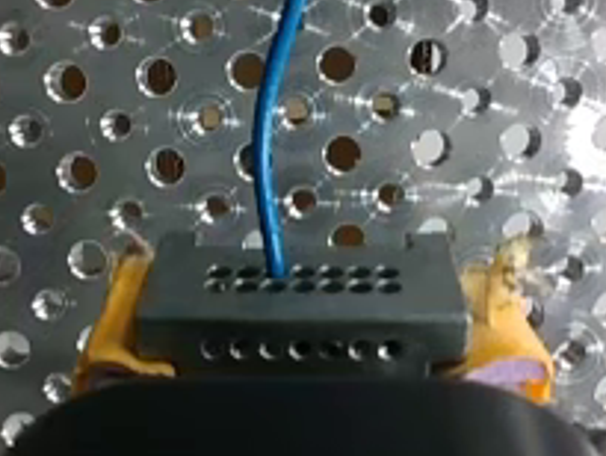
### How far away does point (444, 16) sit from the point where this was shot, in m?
0.20 meters

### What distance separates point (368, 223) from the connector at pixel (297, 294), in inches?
4 inches

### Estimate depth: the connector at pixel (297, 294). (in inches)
5 inches

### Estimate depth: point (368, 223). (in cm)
20 centimeters

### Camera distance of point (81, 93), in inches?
8 inches

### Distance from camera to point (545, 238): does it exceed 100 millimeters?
yes

